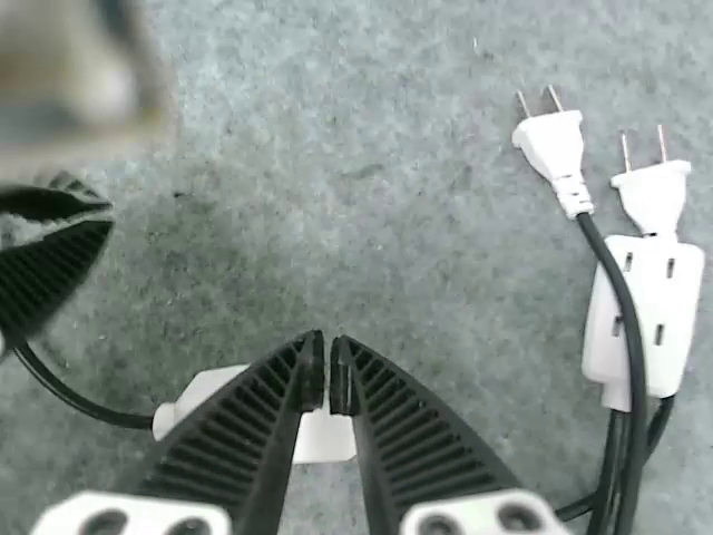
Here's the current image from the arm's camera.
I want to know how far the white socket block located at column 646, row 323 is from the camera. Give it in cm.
roughly 16.3 cm
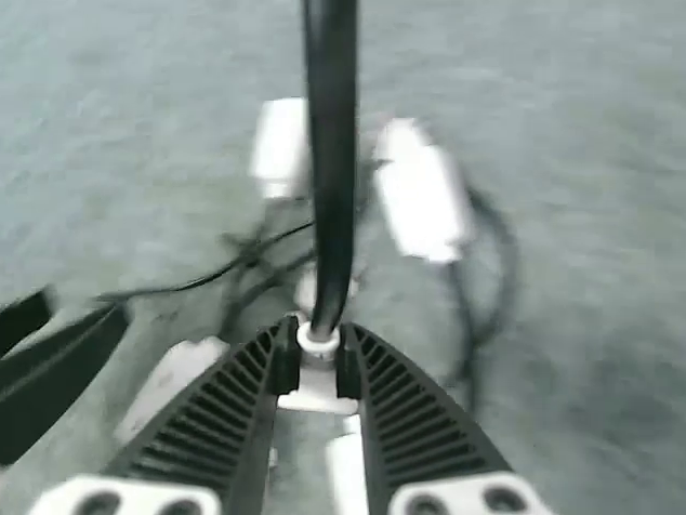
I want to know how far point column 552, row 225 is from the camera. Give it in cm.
roughly 23.6 cm
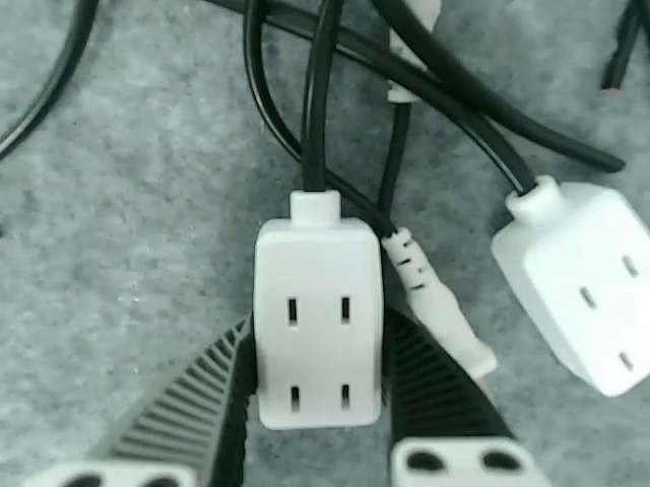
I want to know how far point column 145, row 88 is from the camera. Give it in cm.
roughly 10.4 cm
